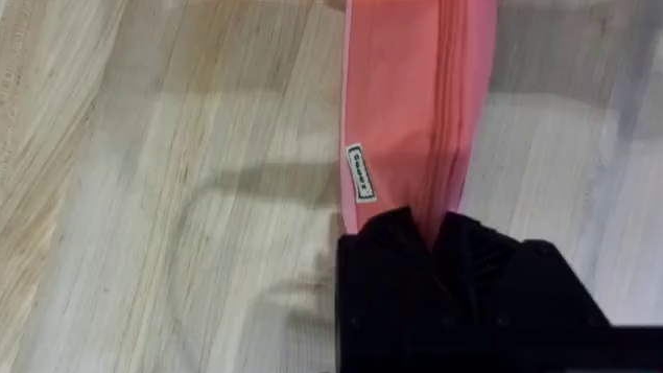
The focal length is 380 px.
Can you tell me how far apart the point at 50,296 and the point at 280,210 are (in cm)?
18.1

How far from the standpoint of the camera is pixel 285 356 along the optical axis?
27.1cm

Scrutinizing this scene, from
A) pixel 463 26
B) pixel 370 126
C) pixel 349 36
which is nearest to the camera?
pixel 463 26

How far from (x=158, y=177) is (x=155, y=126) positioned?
0.038m

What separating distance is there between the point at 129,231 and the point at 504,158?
27.9 cm

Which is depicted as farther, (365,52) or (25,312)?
(25,312)

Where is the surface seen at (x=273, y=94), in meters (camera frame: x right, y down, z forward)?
(-0.043, -0.068, 0.283)

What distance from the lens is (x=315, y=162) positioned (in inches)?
10.97

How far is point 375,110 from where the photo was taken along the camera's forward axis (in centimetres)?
20.8

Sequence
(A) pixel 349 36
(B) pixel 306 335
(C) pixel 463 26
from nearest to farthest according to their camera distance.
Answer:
(C) pixel 463 26, (A) pixel 349 36, (B) pixel 306 335

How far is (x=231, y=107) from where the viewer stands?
0.928 ft

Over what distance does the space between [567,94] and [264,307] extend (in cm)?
26.8

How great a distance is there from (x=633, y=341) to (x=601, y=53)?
0.255 m

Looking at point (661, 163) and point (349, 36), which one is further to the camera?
point (661, 163)

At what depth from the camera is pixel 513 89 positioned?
279mm

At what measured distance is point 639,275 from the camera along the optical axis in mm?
269

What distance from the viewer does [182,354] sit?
272mm

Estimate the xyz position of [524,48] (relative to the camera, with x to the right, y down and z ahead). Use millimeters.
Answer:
(141, -101, 280)

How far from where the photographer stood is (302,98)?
282 millimetres

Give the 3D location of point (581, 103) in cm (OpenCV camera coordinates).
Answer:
(18.1, -6.0, 27.7)

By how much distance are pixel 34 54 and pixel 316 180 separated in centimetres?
23.6

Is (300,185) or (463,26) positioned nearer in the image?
(463,26)

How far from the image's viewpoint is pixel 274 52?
0.285 m
